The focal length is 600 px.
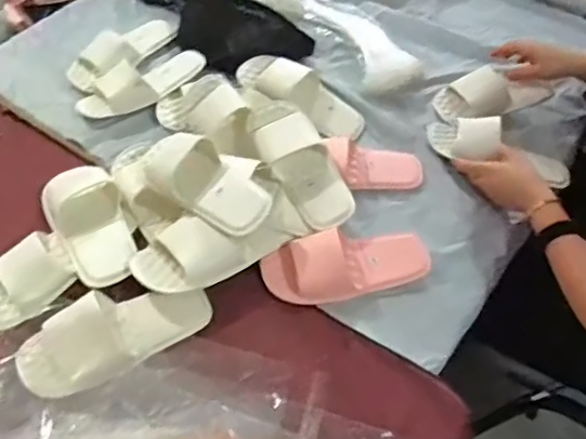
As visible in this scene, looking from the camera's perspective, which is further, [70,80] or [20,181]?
[70,80]

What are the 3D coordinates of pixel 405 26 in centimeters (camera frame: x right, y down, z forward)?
(21.0, -36.1, 109.7)

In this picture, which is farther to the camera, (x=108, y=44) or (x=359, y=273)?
(x=108, y=44)

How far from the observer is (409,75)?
106.4 centimetres

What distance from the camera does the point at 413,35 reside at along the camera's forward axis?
1100mm

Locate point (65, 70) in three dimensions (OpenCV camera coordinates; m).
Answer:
(-0.397, -0.261, 1.043)

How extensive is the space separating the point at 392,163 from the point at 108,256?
44.1cm

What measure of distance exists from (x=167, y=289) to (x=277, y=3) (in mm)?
633

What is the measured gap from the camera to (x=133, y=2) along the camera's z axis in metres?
1.163

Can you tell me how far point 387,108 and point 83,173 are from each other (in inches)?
19.57

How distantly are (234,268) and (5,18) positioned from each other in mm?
876

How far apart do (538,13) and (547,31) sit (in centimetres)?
4.0

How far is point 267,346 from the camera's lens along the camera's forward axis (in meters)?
0.791

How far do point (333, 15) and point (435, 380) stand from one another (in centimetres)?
68.3

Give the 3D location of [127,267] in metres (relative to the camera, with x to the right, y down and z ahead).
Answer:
(-0.220, 0.063, 0.817)

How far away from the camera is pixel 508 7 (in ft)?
3.940

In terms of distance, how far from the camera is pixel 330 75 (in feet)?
3.359

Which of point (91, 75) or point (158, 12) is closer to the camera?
point (91, 75)

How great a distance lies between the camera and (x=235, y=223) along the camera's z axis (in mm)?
794

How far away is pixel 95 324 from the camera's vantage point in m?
0.742

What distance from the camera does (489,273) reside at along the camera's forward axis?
0.864 metres

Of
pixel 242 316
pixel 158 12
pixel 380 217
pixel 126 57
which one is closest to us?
pixel 242 316

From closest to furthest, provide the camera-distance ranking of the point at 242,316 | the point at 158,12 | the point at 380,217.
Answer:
the point at 242,316
the point at 380,217
the point at 158,12
